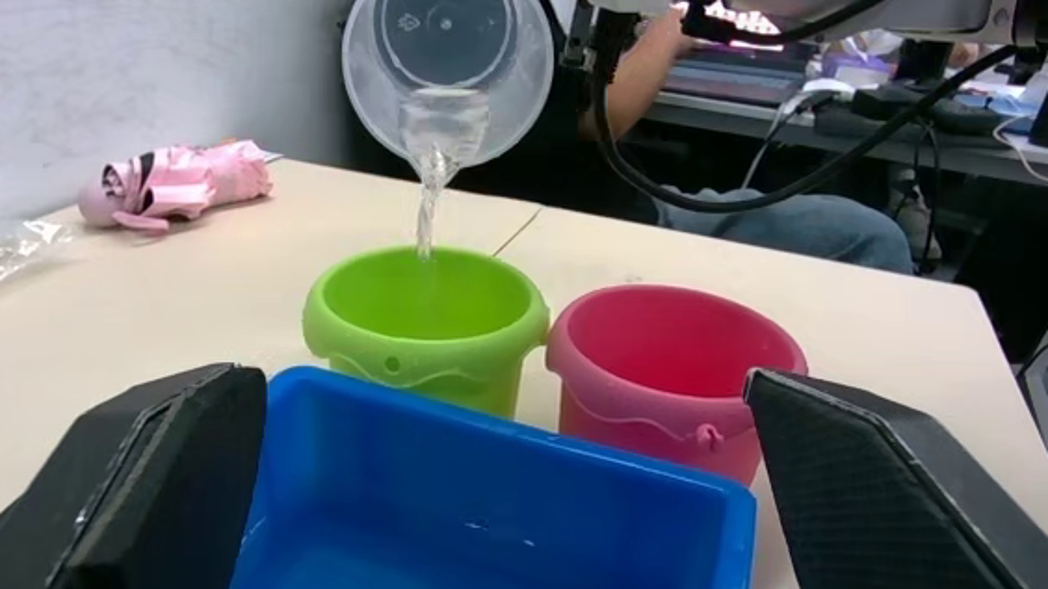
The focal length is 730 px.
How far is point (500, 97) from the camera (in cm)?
33.8
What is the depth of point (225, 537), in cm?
8.2
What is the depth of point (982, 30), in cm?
29.2
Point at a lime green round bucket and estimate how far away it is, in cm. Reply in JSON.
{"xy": [428, 324], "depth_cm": 40.5}
